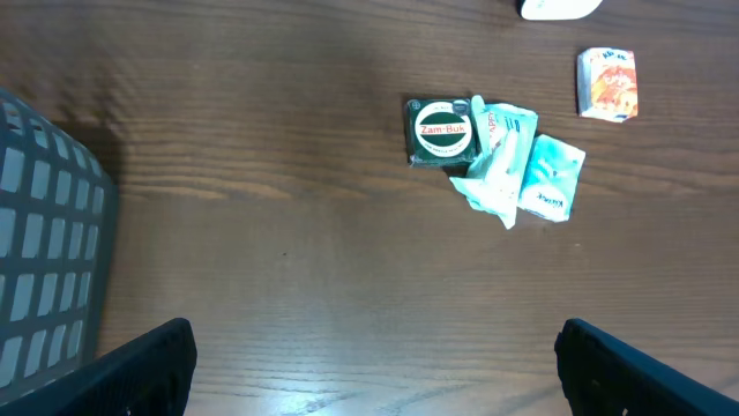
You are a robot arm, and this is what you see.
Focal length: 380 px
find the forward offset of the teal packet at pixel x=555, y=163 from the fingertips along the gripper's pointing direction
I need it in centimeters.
Around 27.5 cm to go.
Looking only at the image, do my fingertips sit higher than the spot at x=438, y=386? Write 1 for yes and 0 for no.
1.
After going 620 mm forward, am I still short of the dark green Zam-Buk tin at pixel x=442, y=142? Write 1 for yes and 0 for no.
0
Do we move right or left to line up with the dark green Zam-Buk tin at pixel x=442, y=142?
It's right for the dark green Zam-Buk tin at pixel x=442, y=142.
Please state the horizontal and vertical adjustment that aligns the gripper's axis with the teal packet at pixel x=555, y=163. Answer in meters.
Aligning the claw with the teal packet at pixel x=555, y=163 in the tool frame takes 0.179 m to the right and 0.048 m down.
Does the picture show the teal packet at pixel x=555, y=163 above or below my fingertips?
The teal packet at pixel x=555, y=163 appears above the fingertips in the picture.
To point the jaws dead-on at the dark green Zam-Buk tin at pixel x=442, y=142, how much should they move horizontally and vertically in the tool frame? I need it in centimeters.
Aligning the claw with the dark green Zam-Buk tin at pixel x=442, y=142 in the gripper's own frame takes 6.8 cm to the right and 2.9 cm down.
